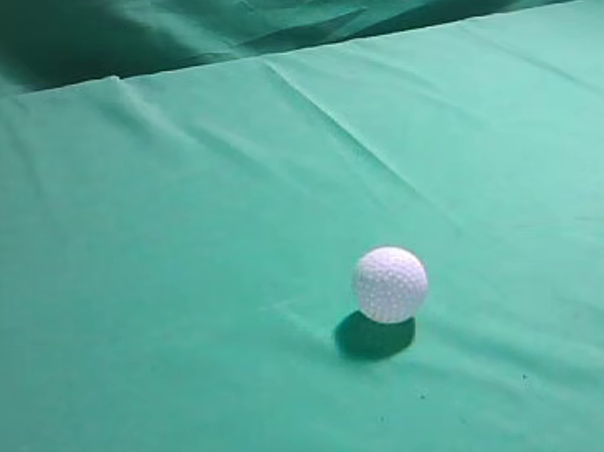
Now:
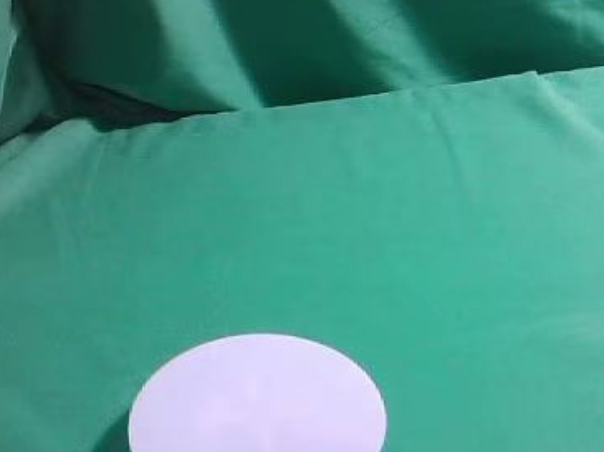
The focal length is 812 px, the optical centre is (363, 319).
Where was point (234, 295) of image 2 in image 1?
out of view
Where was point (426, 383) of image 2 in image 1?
[10, 428]
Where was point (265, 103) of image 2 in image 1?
out of view
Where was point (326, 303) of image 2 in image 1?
out of view
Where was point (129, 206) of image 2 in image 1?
out of view
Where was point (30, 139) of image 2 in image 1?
out of view
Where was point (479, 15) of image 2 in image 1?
[44, 19]
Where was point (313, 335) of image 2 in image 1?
out of view
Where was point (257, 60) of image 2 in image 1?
out of view
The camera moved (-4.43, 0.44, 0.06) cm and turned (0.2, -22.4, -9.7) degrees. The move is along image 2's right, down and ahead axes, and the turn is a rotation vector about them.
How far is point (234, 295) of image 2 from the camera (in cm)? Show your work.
Same point in image 1: out of view, so can't triangulate
Depth by eye ≈ 48.0 cm
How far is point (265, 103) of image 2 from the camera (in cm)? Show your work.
Same point in image 1: out of view, so can't triangulate
Depth by eye ≈ 73.5 cm
